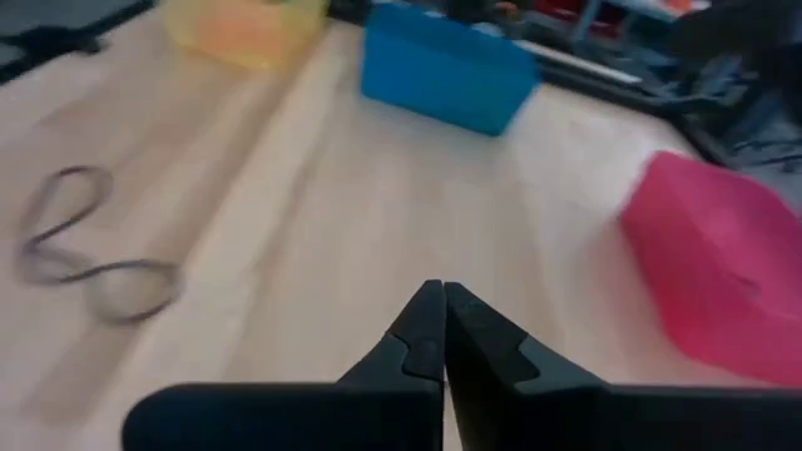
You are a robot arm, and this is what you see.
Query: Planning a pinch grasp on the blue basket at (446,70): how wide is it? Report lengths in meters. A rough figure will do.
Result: 0.17 m
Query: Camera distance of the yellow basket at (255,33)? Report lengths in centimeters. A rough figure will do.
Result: 39 cm
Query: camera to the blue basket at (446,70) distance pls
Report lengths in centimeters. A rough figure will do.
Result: 40 cm
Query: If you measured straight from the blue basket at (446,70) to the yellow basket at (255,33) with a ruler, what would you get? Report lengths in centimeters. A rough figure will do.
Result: 19 cm
